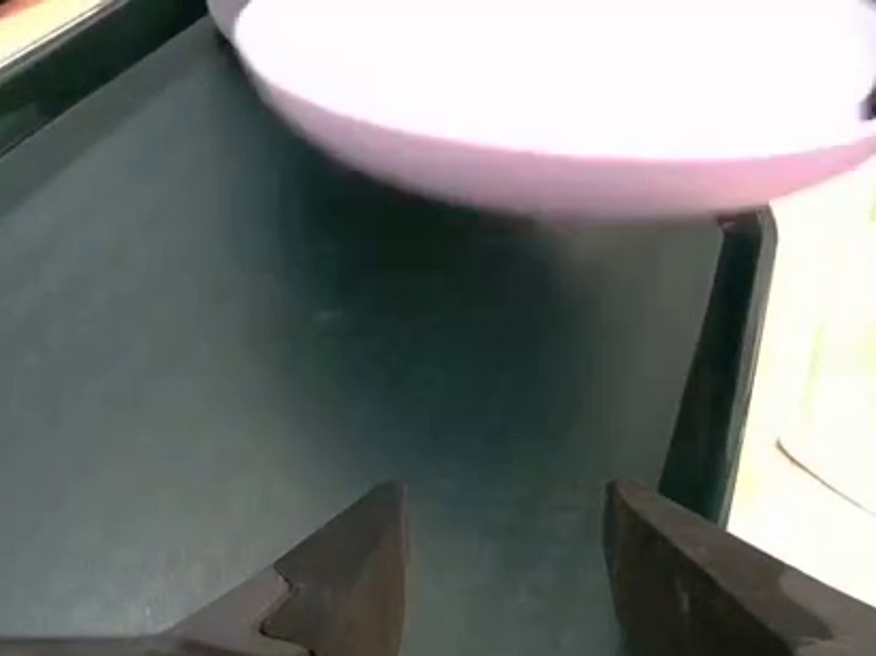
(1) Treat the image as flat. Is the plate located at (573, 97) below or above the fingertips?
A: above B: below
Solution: A
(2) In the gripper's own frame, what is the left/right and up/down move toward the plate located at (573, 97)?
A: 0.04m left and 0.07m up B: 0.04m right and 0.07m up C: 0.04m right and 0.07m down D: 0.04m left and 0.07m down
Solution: B
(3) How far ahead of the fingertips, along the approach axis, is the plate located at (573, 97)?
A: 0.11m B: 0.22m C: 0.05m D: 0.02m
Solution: B
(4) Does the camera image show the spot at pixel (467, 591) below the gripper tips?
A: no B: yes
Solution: B
